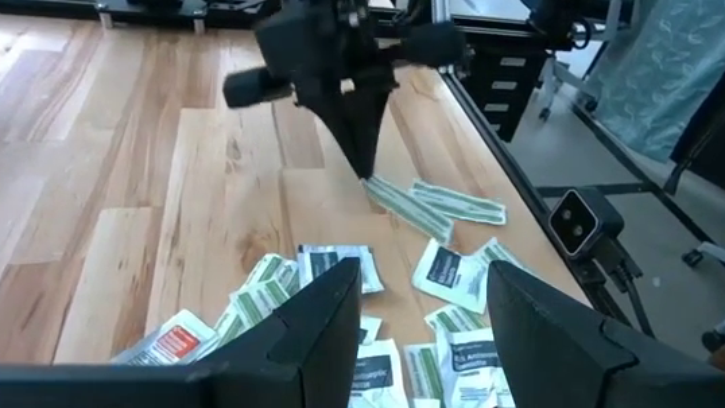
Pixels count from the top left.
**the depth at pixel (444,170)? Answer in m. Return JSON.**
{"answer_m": 0.431}

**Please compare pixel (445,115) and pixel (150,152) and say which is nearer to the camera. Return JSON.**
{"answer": "pixel (150,152)"}

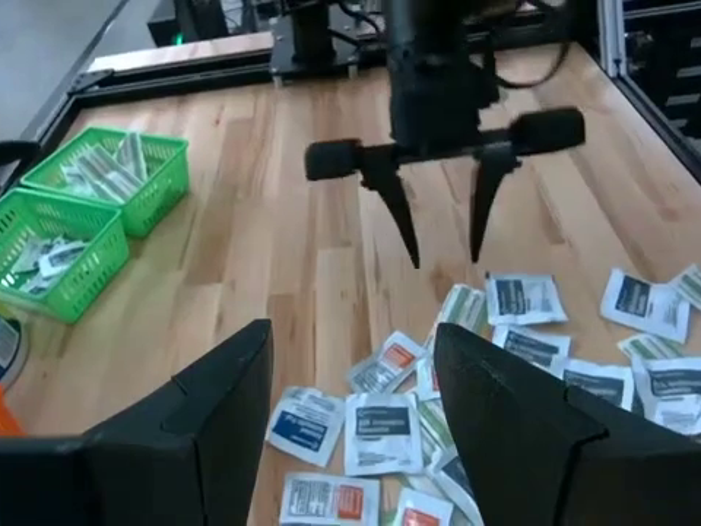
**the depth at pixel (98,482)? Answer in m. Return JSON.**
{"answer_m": 0.033}

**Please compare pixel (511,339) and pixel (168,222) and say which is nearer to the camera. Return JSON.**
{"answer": "pixel (511,339)"}

